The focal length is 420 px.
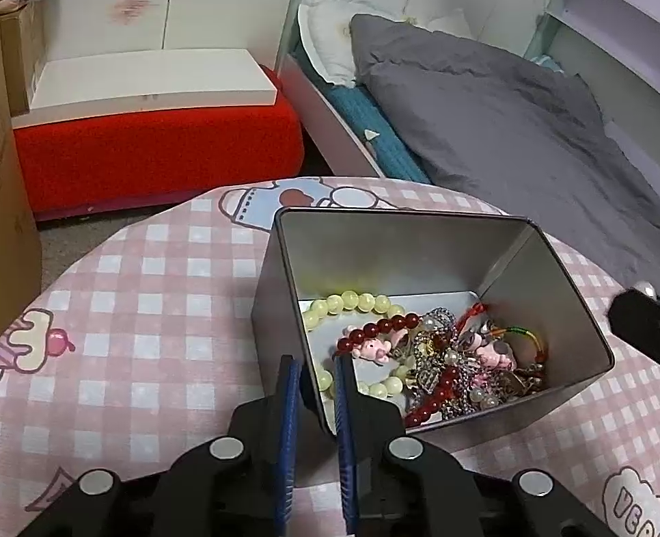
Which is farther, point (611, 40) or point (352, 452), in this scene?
point (611, 40)

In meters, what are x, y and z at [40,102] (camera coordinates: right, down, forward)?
(-0.680, -0.391, 0.770)

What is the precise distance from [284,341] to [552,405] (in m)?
0.127

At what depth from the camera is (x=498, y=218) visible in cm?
19.9

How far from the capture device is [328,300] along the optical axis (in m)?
0.214

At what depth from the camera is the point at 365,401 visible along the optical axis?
0.322 ft

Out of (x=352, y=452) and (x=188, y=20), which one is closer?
(x=352, y=452)

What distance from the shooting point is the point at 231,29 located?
112.0 cm

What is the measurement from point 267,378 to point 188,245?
92 mm

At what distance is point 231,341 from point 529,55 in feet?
6.505

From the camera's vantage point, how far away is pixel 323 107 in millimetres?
1055

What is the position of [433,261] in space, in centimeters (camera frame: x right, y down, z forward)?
(5.3, -0.4, 21.4)

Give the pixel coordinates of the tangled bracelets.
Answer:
(422, 352)

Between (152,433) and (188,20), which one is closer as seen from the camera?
(152,433)

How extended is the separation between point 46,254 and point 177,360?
1.040 metres

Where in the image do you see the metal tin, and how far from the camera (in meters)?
[544, 279], 0.204 meters

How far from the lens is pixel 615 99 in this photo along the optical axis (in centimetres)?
134.1

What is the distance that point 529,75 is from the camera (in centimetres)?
120.1

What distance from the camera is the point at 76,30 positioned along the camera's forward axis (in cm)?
89.2
